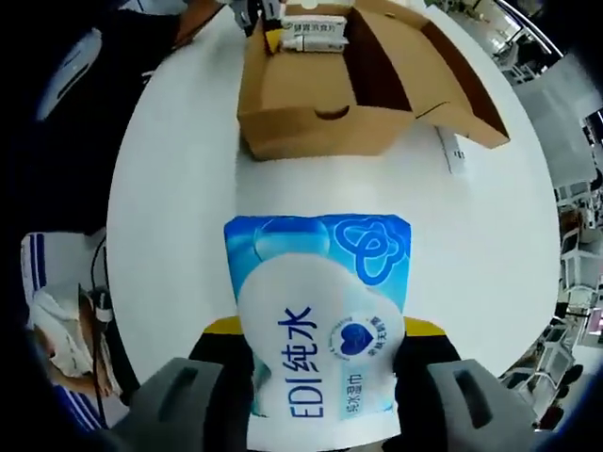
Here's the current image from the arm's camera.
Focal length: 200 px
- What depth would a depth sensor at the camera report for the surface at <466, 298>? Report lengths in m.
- 0.219 m
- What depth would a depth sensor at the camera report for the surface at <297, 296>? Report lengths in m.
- 0.070 m
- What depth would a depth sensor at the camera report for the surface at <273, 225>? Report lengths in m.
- 0.075 m
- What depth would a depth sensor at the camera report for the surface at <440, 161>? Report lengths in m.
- 0.237 m
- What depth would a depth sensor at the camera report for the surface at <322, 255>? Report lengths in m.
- 0.072 m
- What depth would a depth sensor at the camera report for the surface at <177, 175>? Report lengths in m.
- 0.210 m
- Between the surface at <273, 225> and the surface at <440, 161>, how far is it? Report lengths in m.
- 0.274 m
